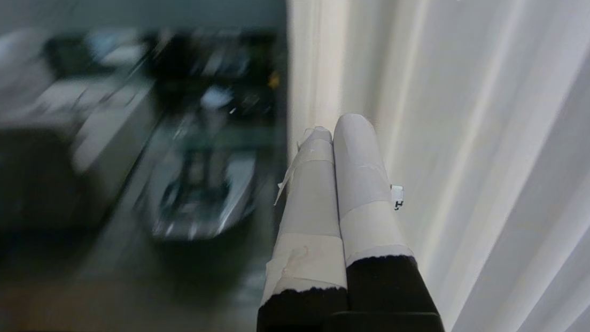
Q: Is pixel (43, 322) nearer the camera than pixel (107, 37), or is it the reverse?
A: Closer: pixel (107, 37)
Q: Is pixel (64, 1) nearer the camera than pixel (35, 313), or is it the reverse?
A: Pixel (64, 1) is nearer the lens.
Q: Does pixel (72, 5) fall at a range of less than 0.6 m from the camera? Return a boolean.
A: True
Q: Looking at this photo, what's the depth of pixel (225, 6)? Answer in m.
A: The camera is 0.477 m from pixel (225, 6).
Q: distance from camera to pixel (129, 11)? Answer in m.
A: About 0.476 m.
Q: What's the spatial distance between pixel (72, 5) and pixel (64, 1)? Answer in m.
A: That's roughly 0.009 m.
